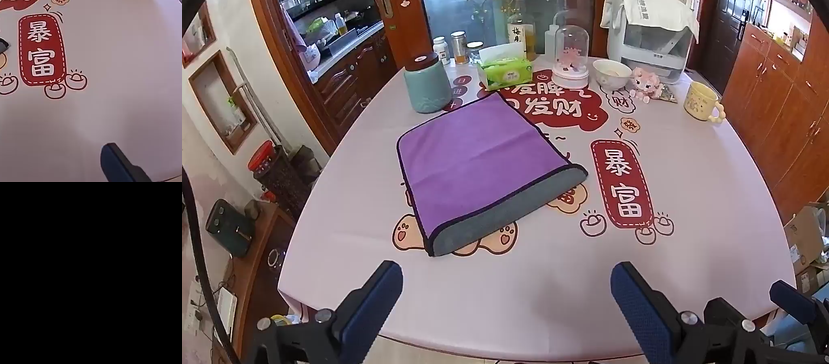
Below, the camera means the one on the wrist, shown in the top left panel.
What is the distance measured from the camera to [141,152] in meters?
0.334

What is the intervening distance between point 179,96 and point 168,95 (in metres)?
0.031

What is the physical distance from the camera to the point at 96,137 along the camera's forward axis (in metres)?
0.335

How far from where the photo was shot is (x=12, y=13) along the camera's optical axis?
1.514ft

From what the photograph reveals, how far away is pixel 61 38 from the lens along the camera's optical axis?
0.435 m

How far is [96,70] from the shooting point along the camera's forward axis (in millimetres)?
403

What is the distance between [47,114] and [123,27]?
292mm

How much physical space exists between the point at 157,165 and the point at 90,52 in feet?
0.859

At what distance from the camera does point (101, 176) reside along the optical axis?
30.5 centimetres

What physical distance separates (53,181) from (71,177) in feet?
0.095

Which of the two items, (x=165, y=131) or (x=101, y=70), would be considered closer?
(x=165, y=131)

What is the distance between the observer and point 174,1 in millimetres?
594

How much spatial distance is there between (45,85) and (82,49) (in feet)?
0.395

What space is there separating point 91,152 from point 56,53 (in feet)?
0.706

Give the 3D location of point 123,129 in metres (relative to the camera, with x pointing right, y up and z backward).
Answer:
(0.060, -0.066, -0.351)

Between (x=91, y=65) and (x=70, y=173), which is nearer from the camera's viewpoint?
(x=70, y=173)

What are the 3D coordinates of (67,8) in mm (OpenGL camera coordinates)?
(-51, 215, -493)

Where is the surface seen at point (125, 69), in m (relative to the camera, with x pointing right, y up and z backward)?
(0.074, 0.044, -0.416)

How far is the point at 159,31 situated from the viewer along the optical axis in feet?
1.626

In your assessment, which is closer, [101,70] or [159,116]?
[159,116]

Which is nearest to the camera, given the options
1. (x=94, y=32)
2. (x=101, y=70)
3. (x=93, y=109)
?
(x=93, y=109)

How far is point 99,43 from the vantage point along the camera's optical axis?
442 millimetres

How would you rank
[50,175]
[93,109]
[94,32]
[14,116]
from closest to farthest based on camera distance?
1. [50,175]
2. [14,116]
3. [93,109]
4. [94,32]
